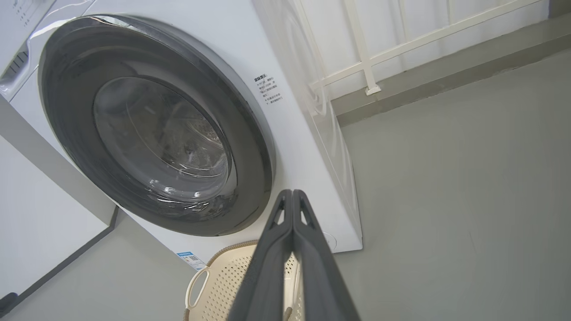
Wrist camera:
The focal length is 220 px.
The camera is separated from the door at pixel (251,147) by three hundred forty-seven millimetres.
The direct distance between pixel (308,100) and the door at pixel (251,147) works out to one hundred forty-four millimetres.
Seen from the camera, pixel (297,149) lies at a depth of three hundred eighty-five millimetres.
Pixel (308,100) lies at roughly four hundred five millimetres from the camera.
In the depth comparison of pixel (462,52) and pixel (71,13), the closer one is pixel (71,13).
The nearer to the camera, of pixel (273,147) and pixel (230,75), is pixel (230,75).
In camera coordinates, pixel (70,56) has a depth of three hundred nine millimetres.
